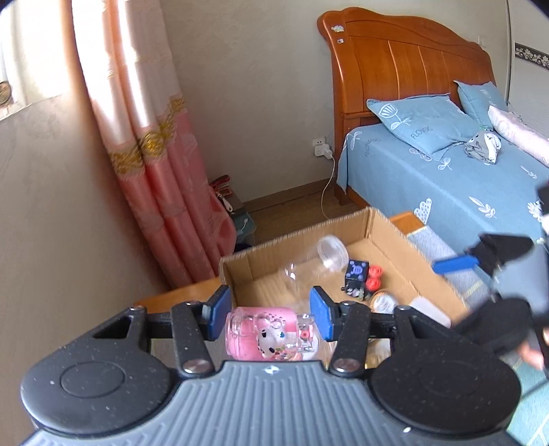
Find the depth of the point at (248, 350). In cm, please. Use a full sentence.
The distance from the camera to the point at (248, 350) is 11.3 cm.

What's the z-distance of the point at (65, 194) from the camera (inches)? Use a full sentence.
The point at (65, 194) sits 11.2 in from the camera.

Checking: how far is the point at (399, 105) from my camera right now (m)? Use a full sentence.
The distance between the lens and the point at (399, 105) is 1.024 m.

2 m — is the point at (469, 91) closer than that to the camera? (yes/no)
yes

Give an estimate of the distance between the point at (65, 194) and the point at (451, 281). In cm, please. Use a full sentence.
The vector from the point at (65, 194) to the point at (451, 281) has a length of 61.4 cm.

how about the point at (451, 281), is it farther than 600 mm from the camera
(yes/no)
no

